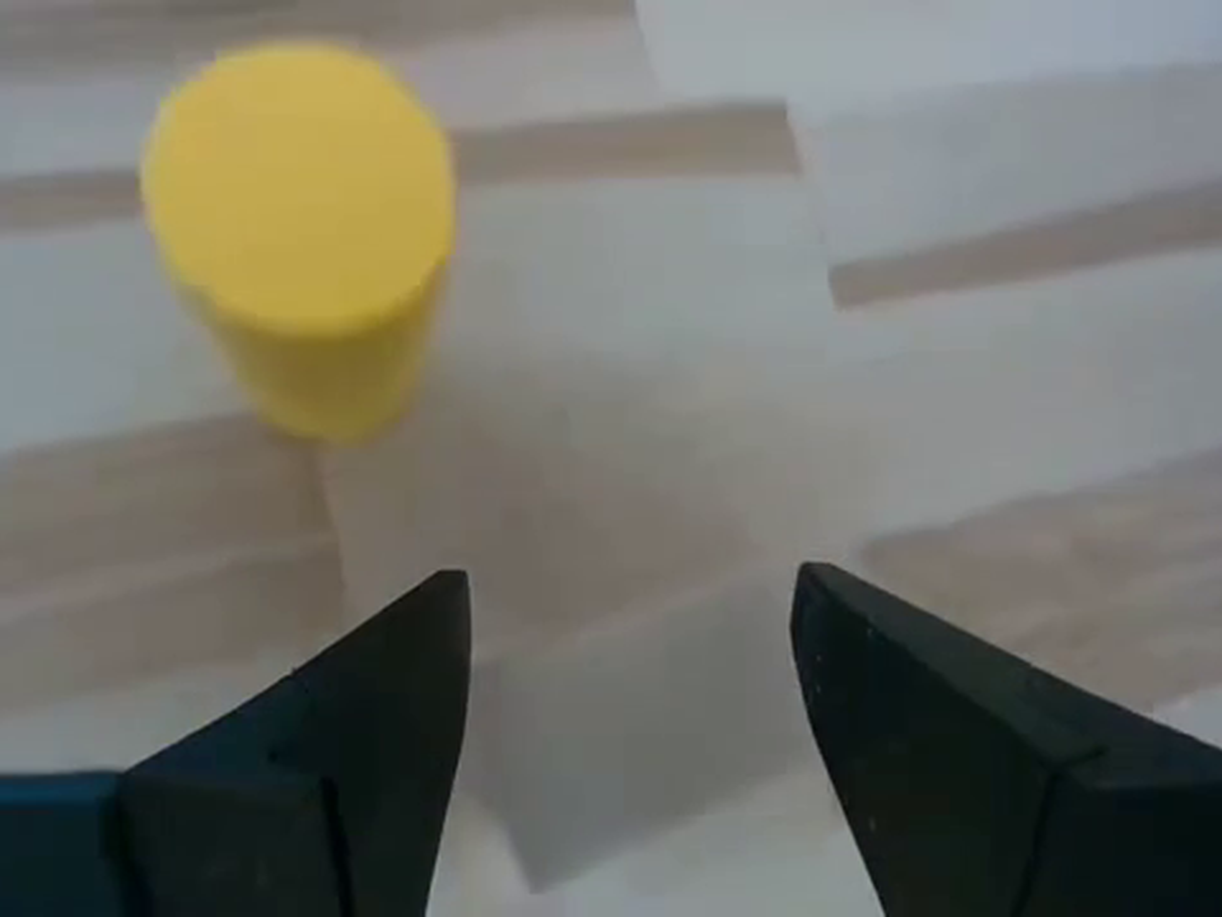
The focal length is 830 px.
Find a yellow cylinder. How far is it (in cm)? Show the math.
Pixel: (296, 166)
Edges: (200, 307), (449, 147)
Size in the image = sqrt((449 - 200)^2 + (307 - 147)^2) = 296 px
Real size: about 3.0 cm
Distance from the camera = focal length * real size / size in the image = 830 * 3.0 / 296 = 8.4 cm
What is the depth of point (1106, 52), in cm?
19.7
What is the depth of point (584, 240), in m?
0.155
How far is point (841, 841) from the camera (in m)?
0.150
